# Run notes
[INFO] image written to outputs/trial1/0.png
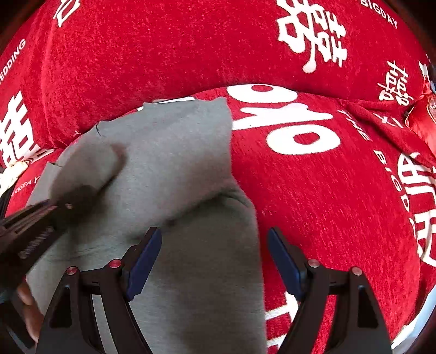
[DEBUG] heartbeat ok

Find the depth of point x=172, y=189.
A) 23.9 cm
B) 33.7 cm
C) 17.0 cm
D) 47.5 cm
C) 17.0 cm
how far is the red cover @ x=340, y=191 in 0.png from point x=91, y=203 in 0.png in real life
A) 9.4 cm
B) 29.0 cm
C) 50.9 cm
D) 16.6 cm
B) 29.0 cm
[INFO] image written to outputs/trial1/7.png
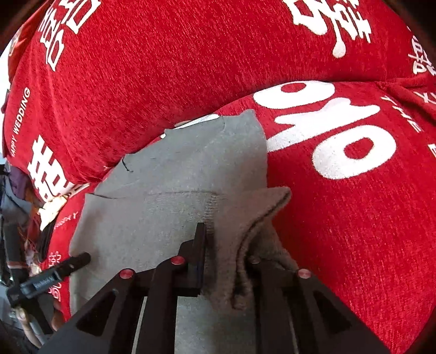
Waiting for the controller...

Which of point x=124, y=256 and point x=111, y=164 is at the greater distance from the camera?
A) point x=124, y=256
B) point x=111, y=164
B) point x=111, y=164
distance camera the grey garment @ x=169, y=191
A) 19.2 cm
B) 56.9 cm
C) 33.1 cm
A) 19.2 cm
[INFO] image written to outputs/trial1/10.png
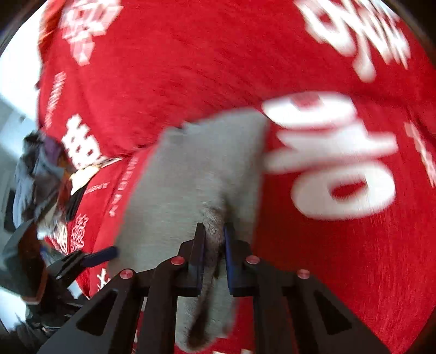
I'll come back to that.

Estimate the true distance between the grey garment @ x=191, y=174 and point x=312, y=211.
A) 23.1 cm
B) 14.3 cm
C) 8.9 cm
B) 14.3 cm
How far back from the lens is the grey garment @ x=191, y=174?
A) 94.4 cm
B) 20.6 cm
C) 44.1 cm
B) 20.6 cm
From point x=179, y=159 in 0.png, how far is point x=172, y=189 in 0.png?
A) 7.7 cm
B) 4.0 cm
B) 4.0 cm
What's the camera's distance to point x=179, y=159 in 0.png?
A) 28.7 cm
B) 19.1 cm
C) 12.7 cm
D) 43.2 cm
B) 19.1 cm
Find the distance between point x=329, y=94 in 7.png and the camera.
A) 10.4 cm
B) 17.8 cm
B) 17.8 cm
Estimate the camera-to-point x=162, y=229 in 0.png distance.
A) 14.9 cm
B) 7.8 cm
A) 14.9 cm
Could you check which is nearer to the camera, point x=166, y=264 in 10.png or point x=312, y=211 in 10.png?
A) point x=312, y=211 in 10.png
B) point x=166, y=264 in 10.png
B) point x=166, y=264 in 10.png
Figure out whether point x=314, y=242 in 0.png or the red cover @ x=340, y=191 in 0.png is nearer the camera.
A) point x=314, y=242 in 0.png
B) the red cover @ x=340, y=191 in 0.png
A) point x=314, y=242 in 0.png
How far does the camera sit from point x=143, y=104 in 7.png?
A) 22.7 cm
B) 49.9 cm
A) 22.7 cm
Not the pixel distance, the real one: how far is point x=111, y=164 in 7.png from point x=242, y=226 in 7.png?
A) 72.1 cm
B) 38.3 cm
B) 38.3 cm
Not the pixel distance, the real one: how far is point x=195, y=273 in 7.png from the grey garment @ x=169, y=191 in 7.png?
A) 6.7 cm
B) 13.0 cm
B) 13.0 cm
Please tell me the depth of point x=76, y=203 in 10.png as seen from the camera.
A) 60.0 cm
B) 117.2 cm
A) 60.0 cm
